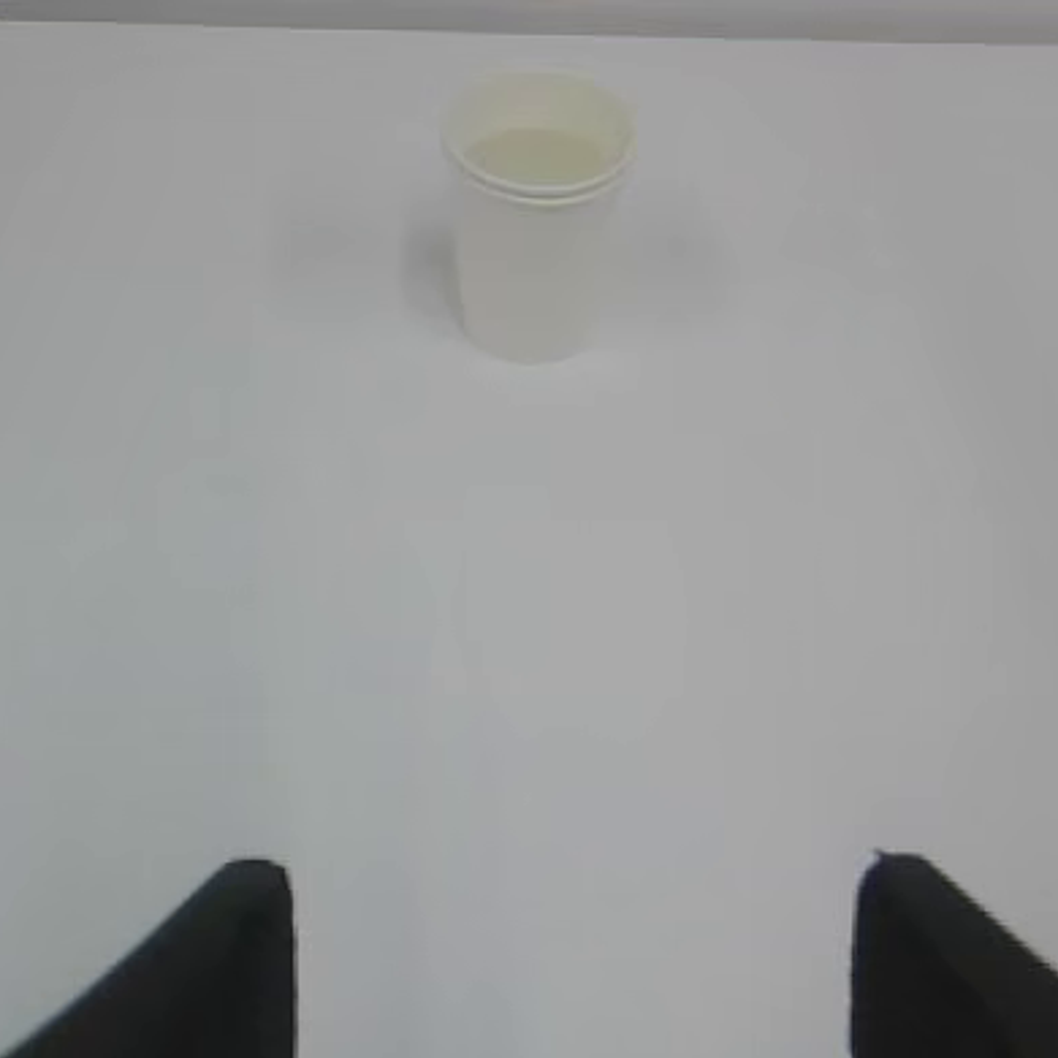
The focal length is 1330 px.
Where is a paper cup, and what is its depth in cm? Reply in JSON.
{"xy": [541, 142], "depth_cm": 50.6}
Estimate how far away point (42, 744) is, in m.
0.408
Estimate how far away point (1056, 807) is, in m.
0.424
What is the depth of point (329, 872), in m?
0.389
